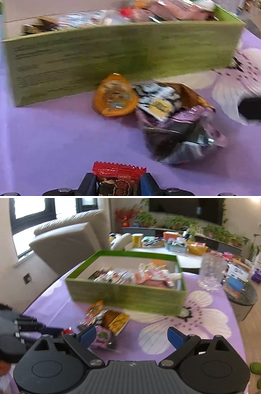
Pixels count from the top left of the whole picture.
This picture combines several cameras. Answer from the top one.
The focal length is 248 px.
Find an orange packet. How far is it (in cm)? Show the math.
Location: (114, 97)
Edge pixels: (98, 113), (130, 84)
Apparent span = √((130 − 98)² + (113 − 84)²) = 43 px
Physical span ≈ 4.0 cm
Depth = focal length × physical span ÷ apparent span = 248 × 4.0 ÷ 43 = 23.1 cm
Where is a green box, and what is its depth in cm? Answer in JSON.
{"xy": [122, 55], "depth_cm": 22.8}
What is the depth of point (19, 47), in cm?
17.9
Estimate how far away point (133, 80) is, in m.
0.258
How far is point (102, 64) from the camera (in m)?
0.226
